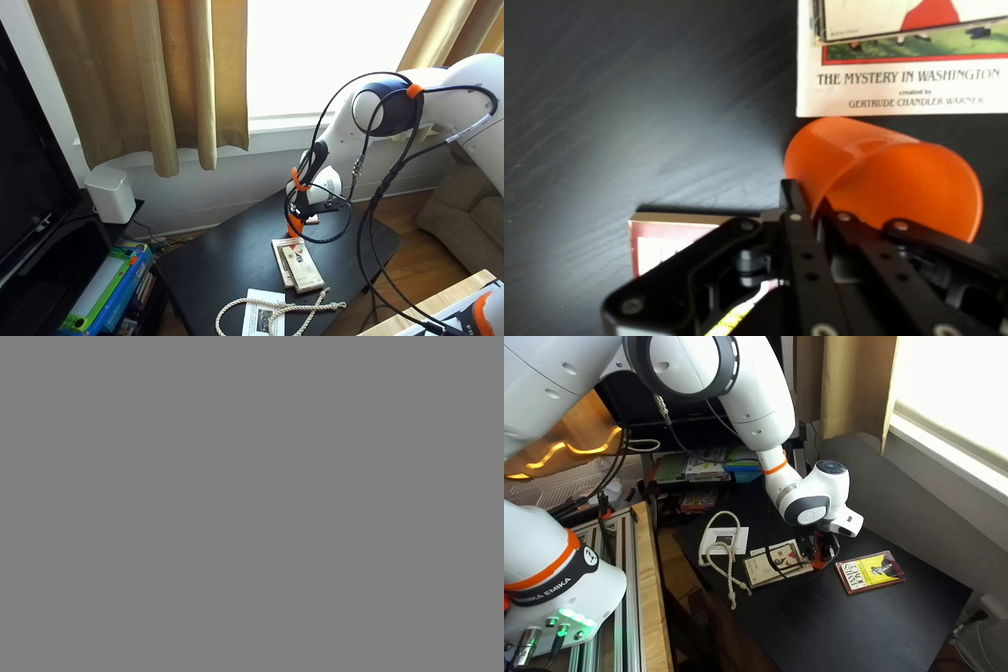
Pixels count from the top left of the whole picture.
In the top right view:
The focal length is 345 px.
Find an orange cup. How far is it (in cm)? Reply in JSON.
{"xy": [890, 176], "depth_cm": 21.1}
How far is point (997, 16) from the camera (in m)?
0.192
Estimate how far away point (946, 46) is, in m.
0.200
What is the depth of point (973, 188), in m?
0.152
